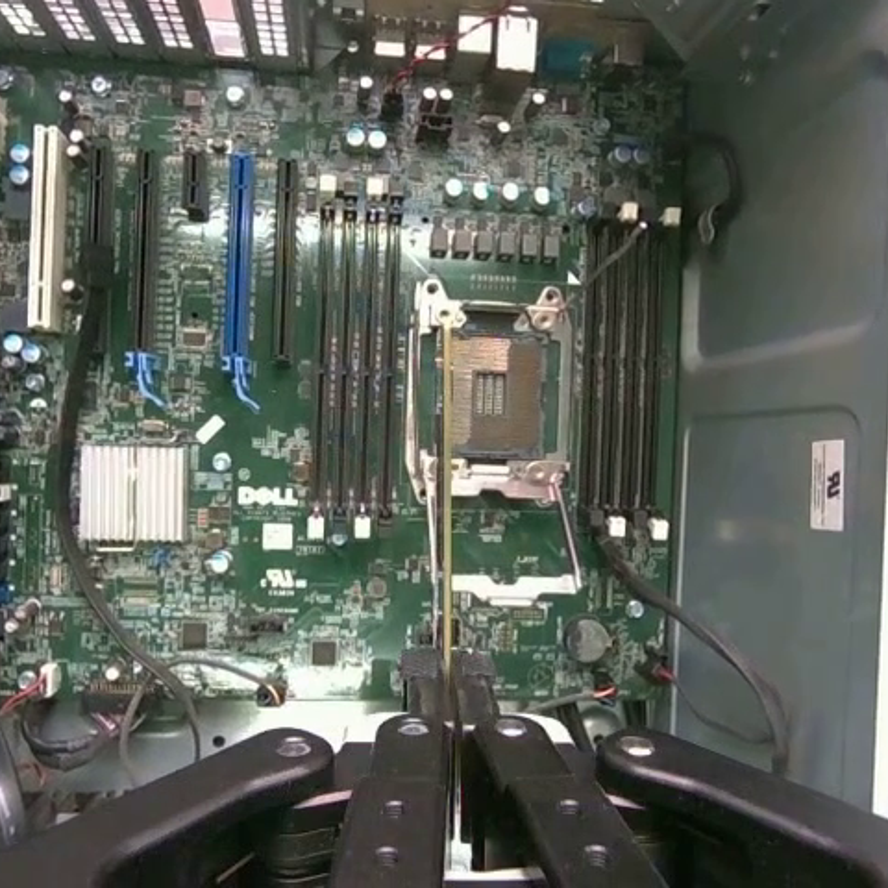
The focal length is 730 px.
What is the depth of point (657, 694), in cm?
35.2
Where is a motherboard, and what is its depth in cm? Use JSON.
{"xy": [315, 226], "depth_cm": 33.0}
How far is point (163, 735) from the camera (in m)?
0.33
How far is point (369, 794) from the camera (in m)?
0.09
